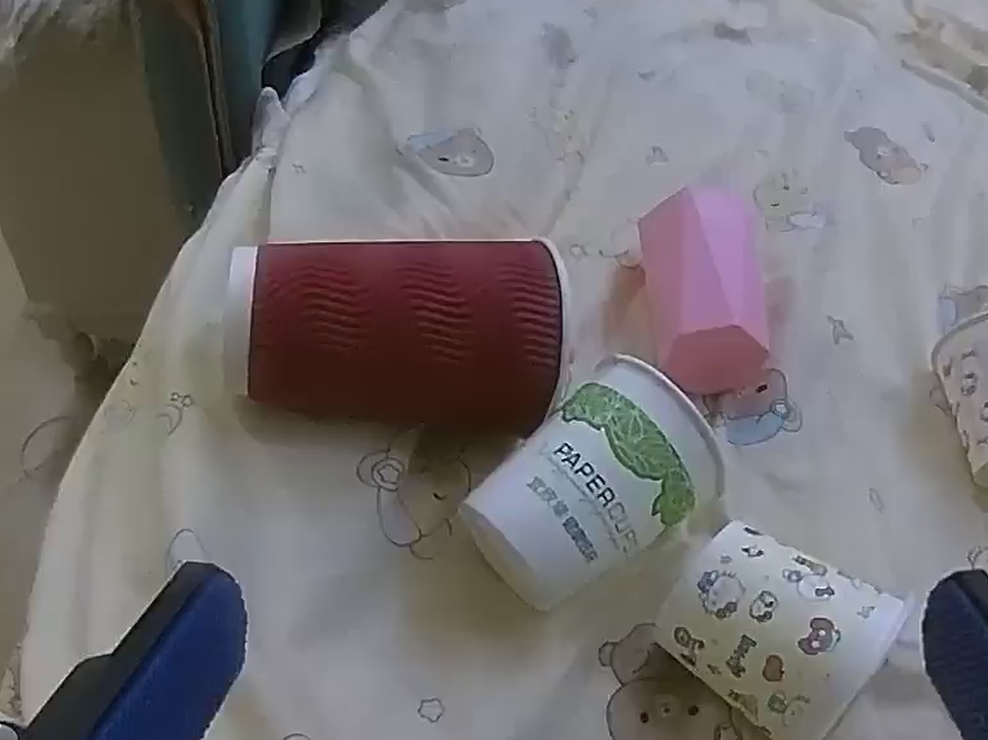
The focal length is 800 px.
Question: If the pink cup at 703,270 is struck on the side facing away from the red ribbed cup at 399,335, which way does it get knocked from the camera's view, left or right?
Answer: left

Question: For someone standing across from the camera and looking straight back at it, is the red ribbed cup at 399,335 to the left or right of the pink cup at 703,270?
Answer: right

